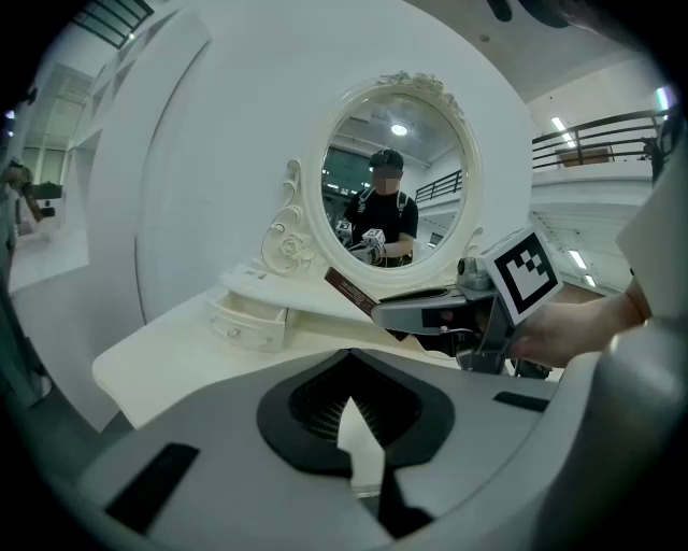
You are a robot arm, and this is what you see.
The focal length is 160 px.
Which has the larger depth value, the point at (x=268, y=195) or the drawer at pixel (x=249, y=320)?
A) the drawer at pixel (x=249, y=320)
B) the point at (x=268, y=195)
B
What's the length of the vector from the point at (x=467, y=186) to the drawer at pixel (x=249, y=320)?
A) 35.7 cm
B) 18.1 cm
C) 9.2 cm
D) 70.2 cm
D
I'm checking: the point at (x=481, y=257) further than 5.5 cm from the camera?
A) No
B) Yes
B
